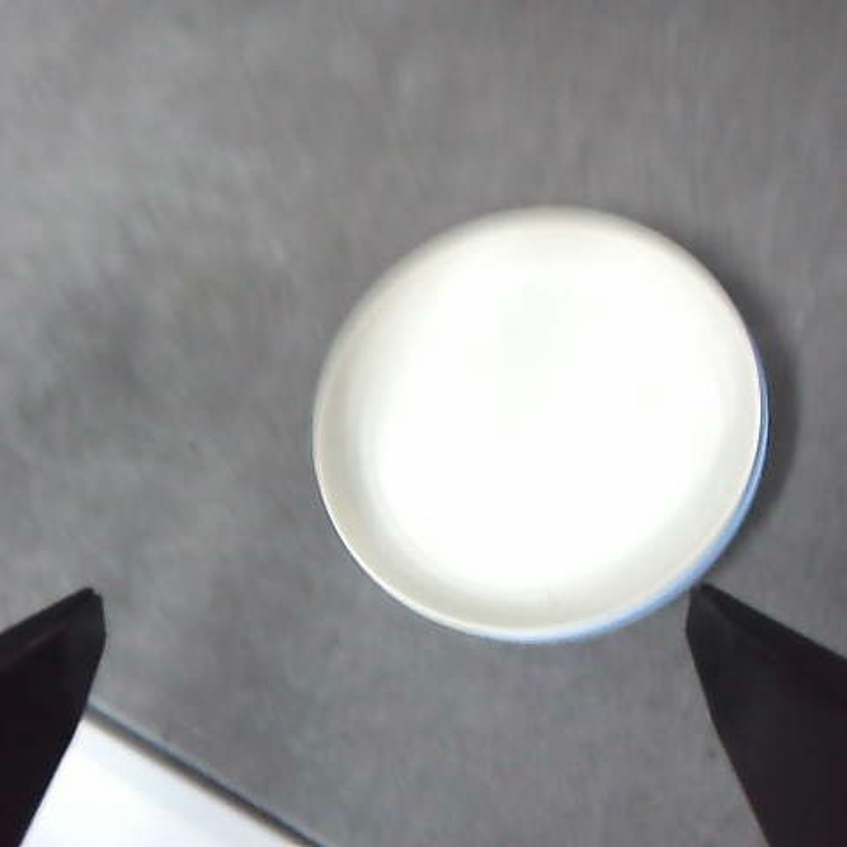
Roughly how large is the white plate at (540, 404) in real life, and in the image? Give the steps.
Physical span ~ 21.2 cm
Opposite edges: (314, 424), (764, 424)
Apparent span = 764 - 314 = 450 px
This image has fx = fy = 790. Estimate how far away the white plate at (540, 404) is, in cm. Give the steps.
Depth = focal length * physical span / apparent span = 790 * 21.2 / 450 = 37.2 cm
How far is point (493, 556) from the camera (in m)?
0.37
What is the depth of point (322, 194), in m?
0.50
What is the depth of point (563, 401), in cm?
38.4
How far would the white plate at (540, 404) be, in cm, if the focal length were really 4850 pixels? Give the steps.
Depth = focal length * physical span / apparent span = 4850 * 21.2 / 450 = 228.5 cm
